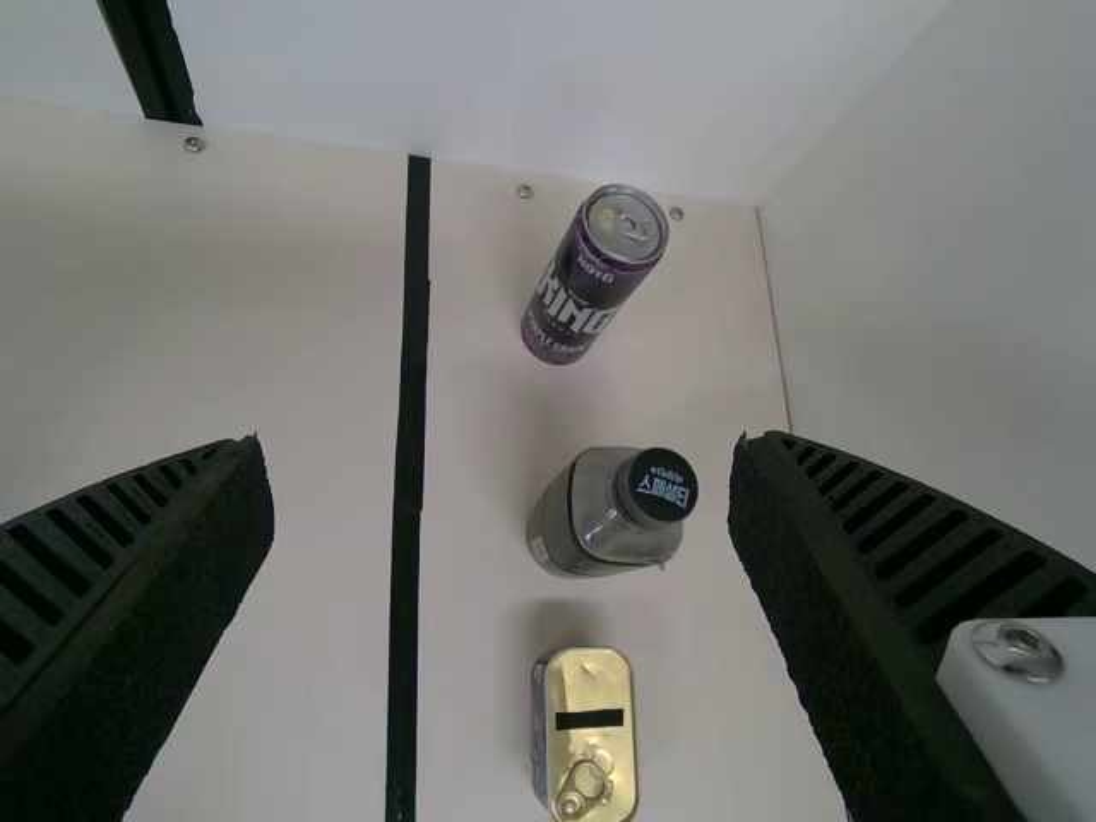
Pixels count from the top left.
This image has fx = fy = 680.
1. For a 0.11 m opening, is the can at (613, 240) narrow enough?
yes
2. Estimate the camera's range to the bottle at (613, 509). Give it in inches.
roughly 13.6 in
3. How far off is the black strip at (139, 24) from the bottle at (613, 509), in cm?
roughly 43.1 cm
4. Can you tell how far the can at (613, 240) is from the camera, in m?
roughly 0.392 m
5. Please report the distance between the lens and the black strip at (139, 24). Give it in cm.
roughly 43.0 cm
